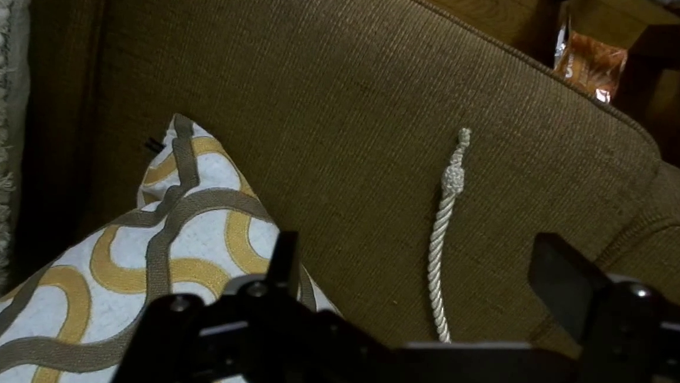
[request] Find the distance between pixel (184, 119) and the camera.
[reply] The depth is 0.429 m.
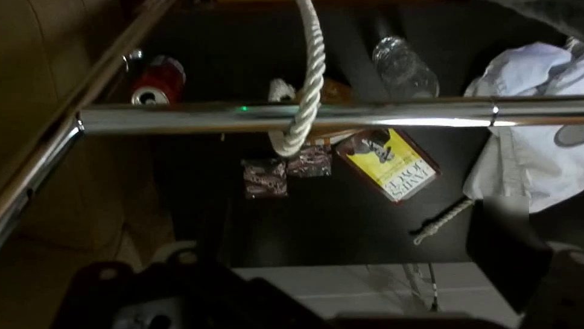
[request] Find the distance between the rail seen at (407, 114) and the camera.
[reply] The depth is 0.327 m.
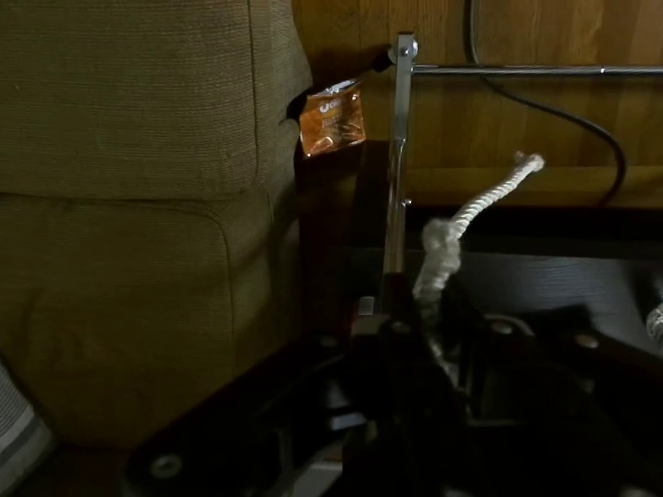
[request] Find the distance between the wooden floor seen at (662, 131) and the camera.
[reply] The depth is 0.951 m.
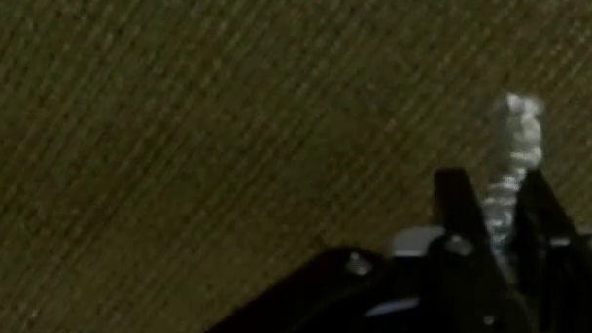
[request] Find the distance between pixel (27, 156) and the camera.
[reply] The depth is 0.203 m.
